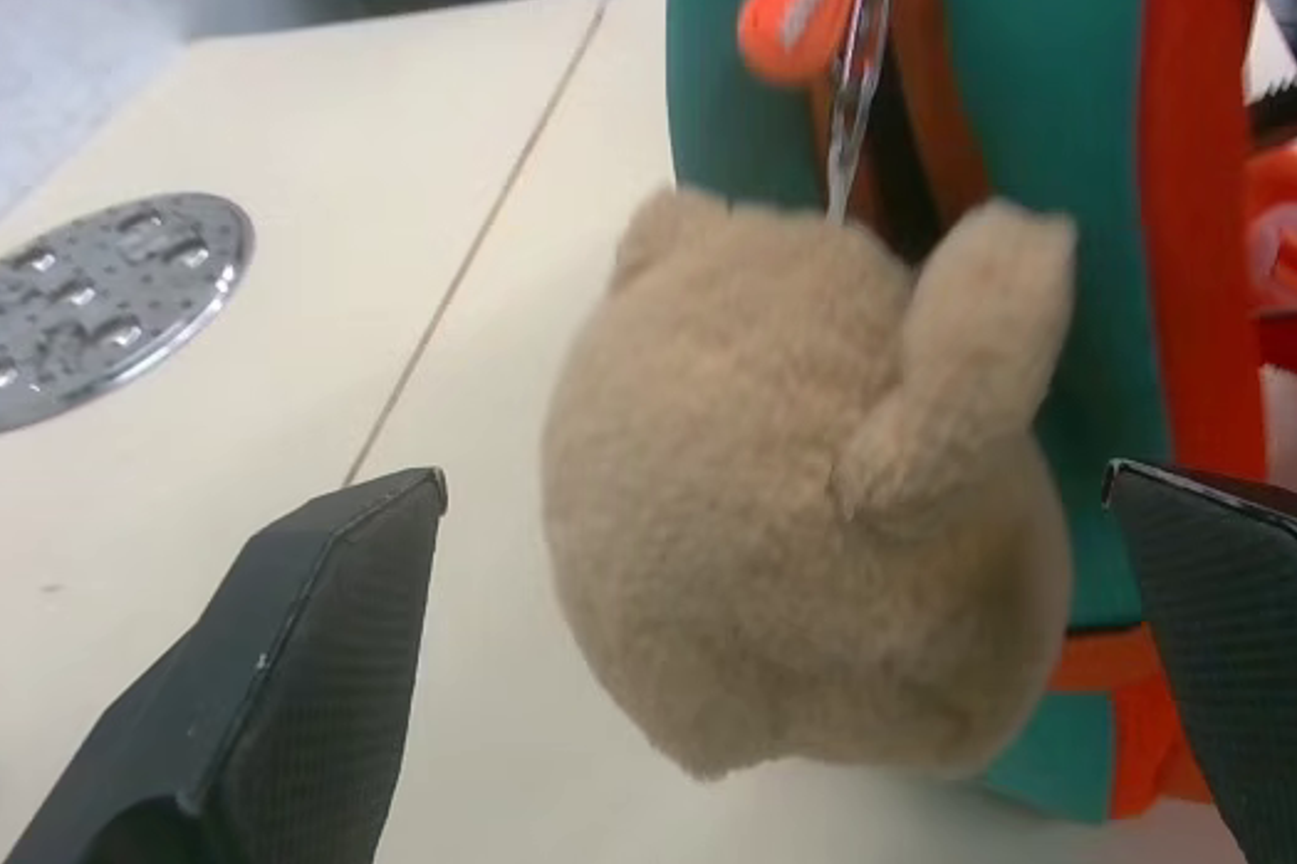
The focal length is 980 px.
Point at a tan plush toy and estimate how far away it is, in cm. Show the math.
Pixel: (803, 498)
Endpoints: (802, 757), (810, 213)
Span in the image = √((810 − 802)² + (757 − 213)²) = 544 px
Real span ≈ 6.2 cm
Distance = focal length × real span / span in the image = 980 × 6.2 / 544 = 11.2 cm
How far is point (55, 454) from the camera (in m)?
0.42
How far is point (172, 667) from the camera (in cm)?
6.4
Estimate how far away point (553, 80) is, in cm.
57.3
